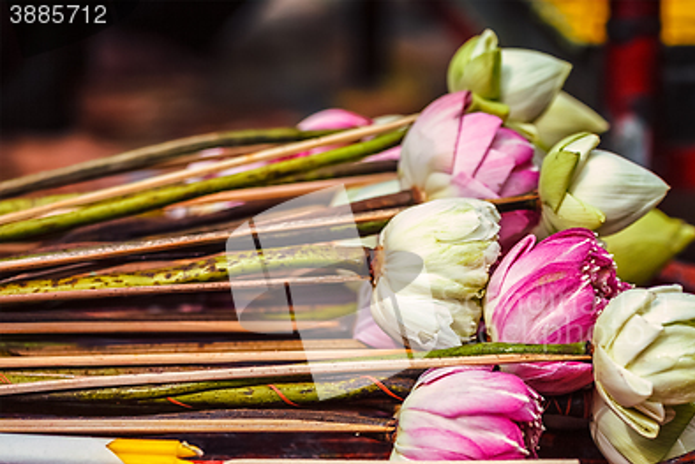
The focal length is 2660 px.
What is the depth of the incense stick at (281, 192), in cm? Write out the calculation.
Endpoints: (180, 202), (392, 179)
Actual size: about 9.9 cm
Size in the image = sqrt((392 - 180)^2 + (202 - 179)^2) = 213 px
Distance from the camera = focal length * actual size / size in the image = 2660 * 9.9 / 213 = 123.6 cm
